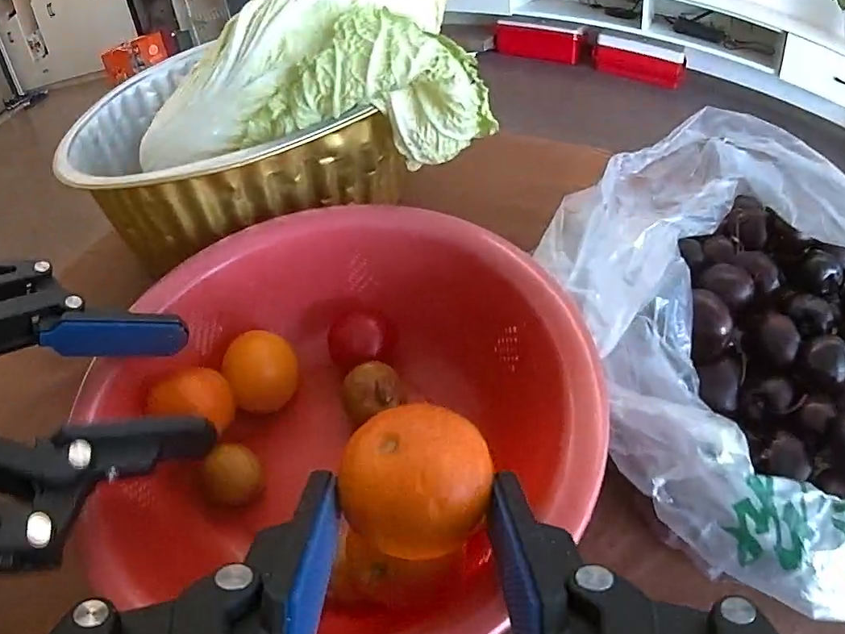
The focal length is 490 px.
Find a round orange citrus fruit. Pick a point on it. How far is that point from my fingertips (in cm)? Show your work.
Where the fingertips would meet: pixel (416, 496), depth ≈ 12.9 cm
Round orange citrus fruit: pixel (417, 469), depth ≈ 10.5 cm
Ahead = object depth - fingertip depth = 10.5 - 12.9 = -2.4 cm
Right of the fingertips ≈ 0.0 cm
Down from the fingertips ≈ -1.3 cm
Total distance = sqrt(ahead^2 + right^2 + down^2) = sqrt((-2.4)^2 + 0.0^2 + (-1.3)^2) = 2.7 cm
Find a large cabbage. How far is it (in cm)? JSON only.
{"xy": [340, 35], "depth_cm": 17.5}
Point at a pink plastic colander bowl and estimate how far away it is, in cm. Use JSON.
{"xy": [493, 344], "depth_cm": 19.7}
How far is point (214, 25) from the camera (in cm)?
208.1
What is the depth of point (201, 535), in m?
0.173
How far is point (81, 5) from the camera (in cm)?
222.9
